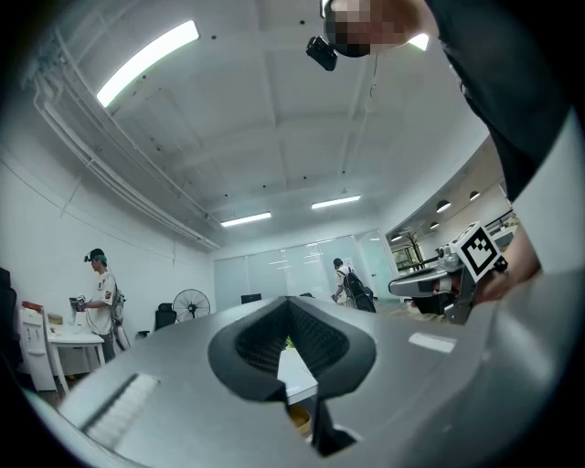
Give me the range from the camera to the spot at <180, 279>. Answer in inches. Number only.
110.8

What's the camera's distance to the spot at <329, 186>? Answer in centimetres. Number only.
413.3

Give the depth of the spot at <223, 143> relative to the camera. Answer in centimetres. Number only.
227.5

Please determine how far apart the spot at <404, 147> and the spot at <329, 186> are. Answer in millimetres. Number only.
2572

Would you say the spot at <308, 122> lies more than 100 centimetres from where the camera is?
yes

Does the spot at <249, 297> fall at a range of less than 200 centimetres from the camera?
no

